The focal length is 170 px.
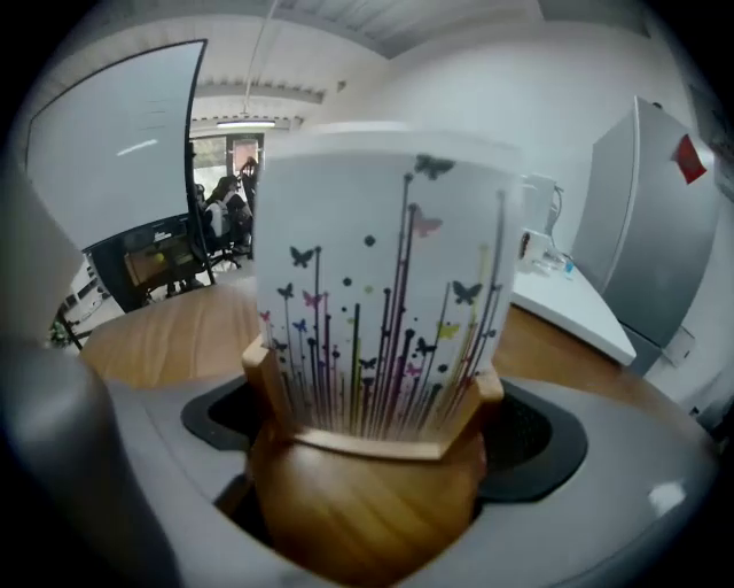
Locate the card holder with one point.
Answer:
[379,345]

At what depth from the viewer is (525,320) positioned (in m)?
0.206

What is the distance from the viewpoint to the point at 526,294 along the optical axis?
0.737ft
